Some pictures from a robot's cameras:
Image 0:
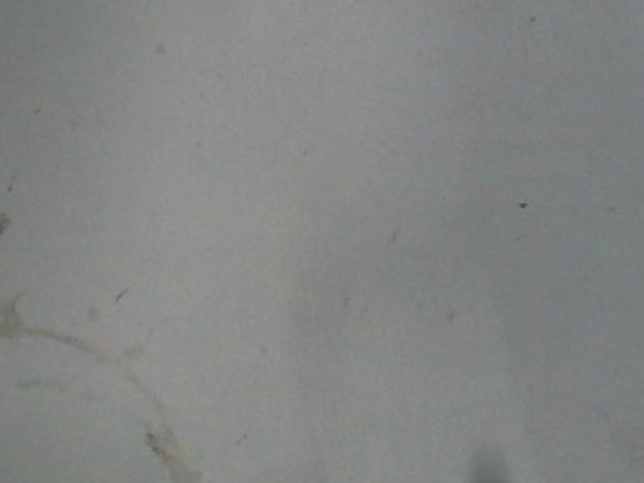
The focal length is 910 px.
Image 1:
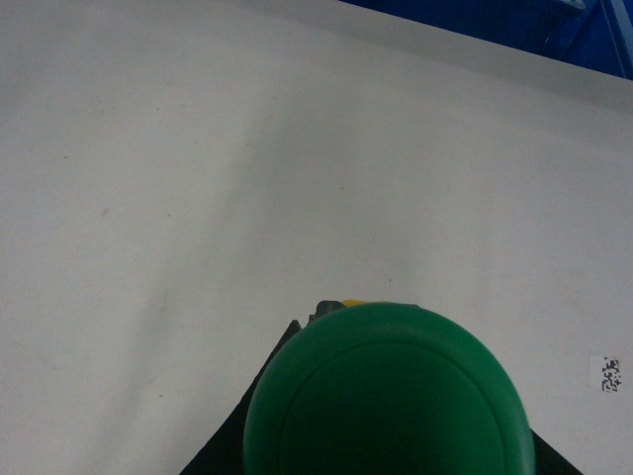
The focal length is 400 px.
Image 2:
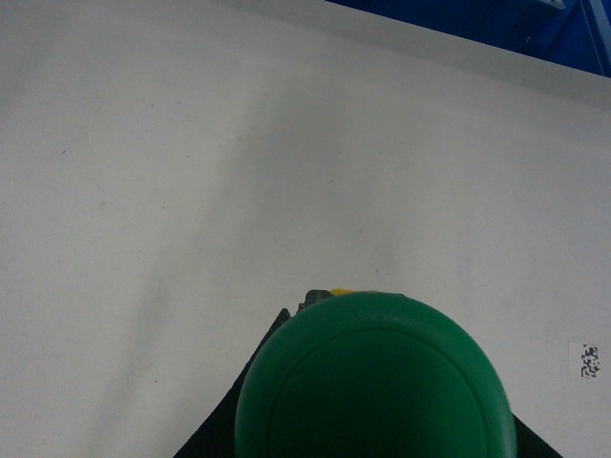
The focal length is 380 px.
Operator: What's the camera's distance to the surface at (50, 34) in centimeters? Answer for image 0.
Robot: 16.0 centimeters.
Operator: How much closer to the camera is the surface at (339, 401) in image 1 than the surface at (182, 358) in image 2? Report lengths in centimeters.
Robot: 12.7 centimeters.
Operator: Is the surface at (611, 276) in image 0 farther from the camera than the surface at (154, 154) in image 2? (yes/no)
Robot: No.
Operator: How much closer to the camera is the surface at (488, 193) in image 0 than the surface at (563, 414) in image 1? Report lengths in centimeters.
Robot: 4.7 centimeters.
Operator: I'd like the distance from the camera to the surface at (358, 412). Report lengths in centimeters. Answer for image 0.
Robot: 13.9 centimeters.
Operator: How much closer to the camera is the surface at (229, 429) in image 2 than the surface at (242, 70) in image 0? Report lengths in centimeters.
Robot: 9.3 centimeters.
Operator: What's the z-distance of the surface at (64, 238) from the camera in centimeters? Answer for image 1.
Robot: 20.7 centimeters.
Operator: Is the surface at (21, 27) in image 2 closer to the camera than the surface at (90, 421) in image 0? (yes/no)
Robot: No.
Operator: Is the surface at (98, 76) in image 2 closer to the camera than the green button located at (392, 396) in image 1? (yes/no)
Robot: No.
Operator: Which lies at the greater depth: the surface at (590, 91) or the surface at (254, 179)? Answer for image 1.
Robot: The surface at (590, 91).
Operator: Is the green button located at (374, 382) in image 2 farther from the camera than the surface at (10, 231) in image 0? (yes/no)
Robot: No.
